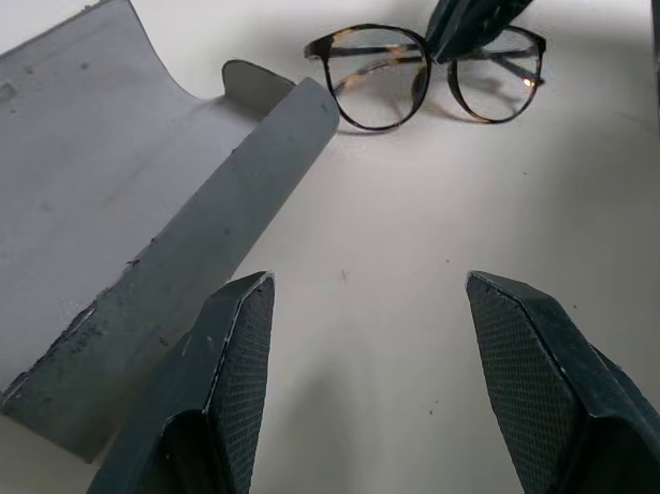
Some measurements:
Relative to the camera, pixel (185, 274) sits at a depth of 12.7 cm.
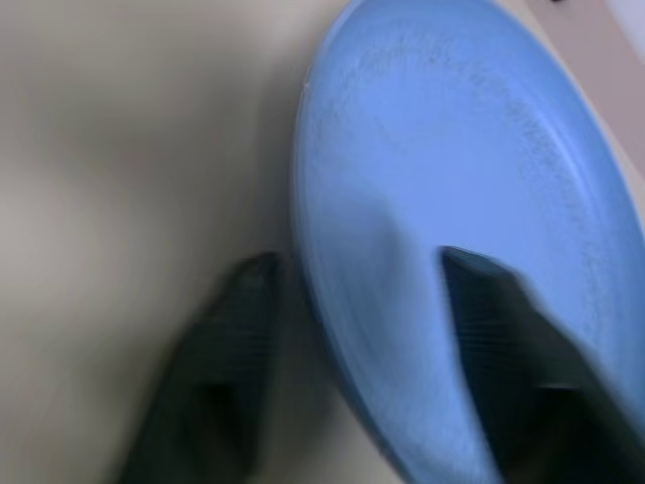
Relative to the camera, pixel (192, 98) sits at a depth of 10.9 cm.
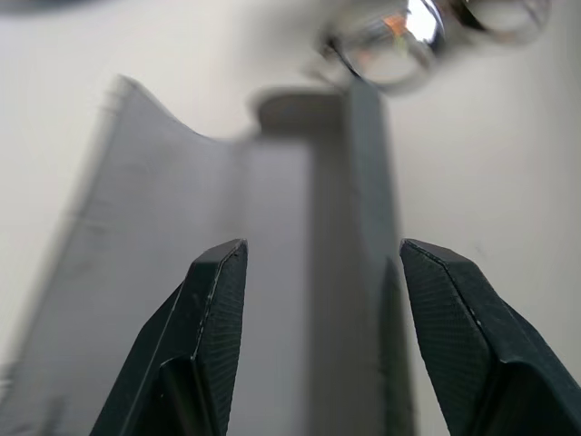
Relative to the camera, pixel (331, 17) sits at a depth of 21.1 cm.
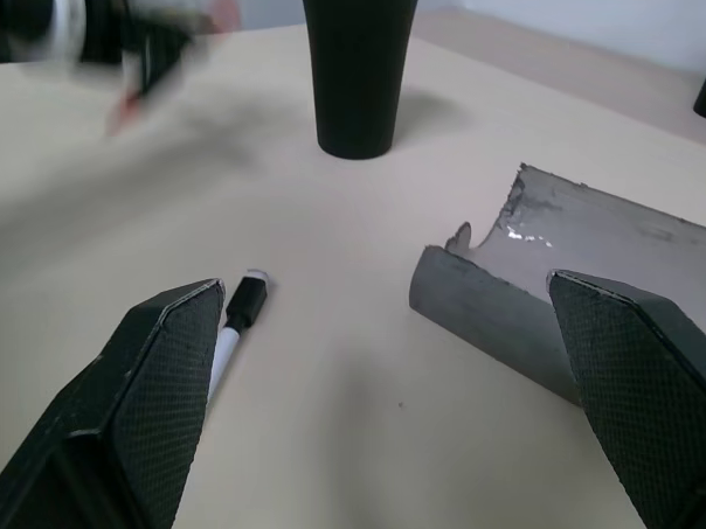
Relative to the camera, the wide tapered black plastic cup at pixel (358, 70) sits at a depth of 29.8 cm.
